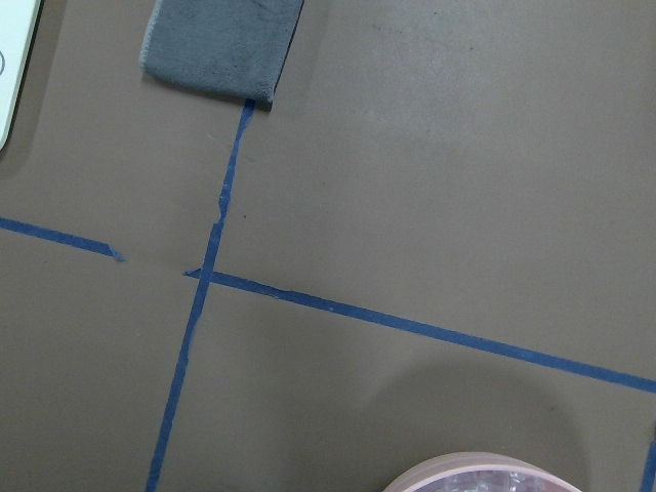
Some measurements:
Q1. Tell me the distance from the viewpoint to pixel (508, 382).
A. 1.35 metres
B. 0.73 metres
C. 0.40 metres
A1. C

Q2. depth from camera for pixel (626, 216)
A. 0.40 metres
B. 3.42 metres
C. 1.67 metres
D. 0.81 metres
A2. A

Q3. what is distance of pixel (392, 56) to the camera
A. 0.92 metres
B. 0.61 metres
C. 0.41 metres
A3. C

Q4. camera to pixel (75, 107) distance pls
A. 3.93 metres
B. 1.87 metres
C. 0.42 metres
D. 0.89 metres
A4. C

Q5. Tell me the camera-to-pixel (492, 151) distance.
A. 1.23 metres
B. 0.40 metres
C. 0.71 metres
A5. B

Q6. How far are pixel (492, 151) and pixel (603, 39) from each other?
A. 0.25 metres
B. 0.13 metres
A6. B

